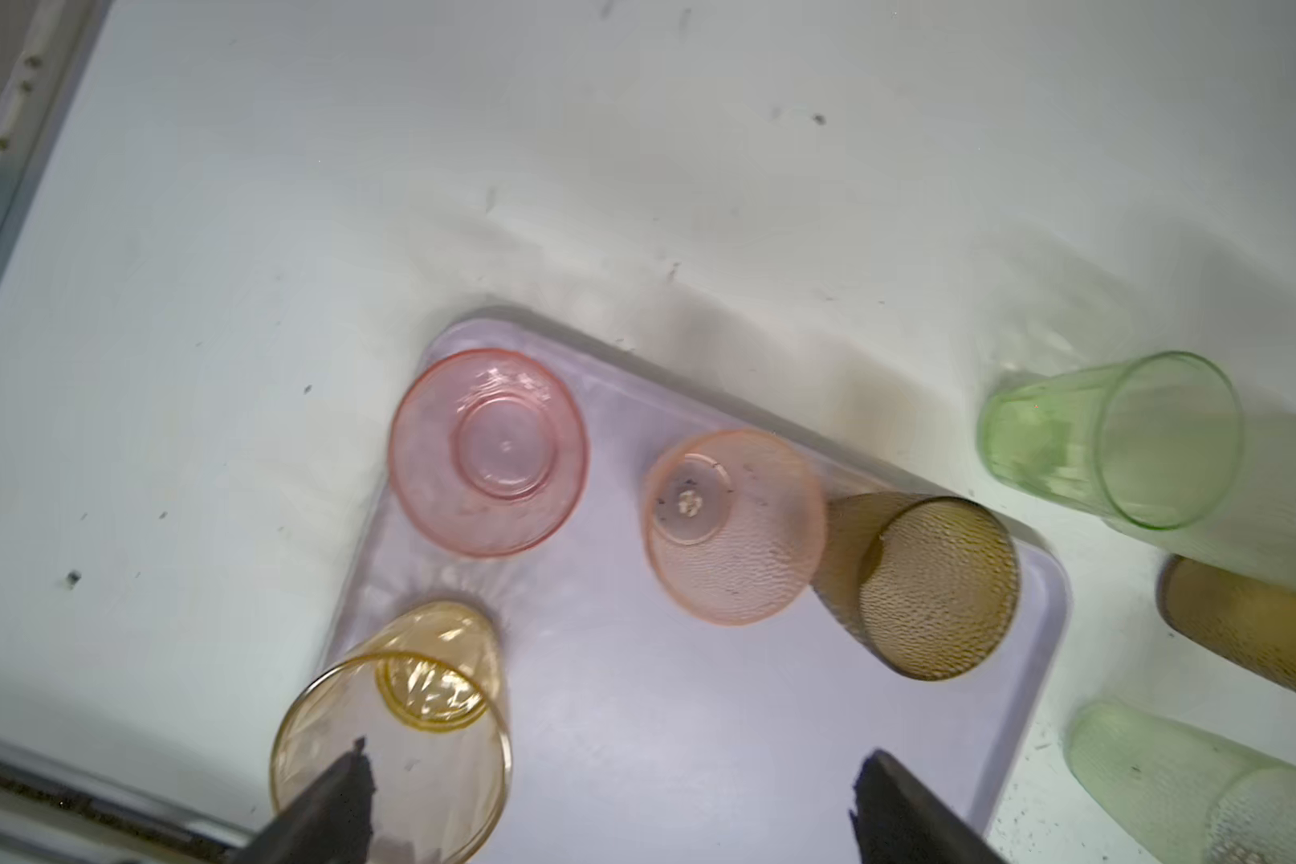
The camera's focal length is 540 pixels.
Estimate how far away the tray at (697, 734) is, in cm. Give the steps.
Actual size ≈ 38.5 cm
Opposite edges: (358, 552), (998, 793)
Apparent size = √((998 - 358)² + (793 - 552)²) = 684 px
Distance = focal length × actual size / apparent size = 540 × 38.5 / 684 = 30.4 cm
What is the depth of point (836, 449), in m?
0.302
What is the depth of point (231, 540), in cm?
27.0
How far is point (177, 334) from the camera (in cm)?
26.1
